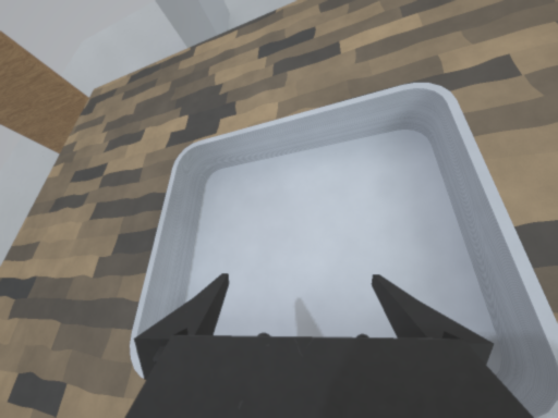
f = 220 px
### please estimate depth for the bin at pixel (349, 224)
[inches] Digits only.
9.1

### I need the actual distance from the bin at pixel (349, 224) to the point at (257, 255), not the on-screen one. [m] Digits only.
0.108

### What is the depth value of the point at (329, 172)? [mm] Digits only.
263

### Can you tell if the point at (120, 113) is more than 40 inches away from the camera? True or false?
False.

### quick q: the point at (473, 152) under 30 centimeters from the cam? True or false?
True.

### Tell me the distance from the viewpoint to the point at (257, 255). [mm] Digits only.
253

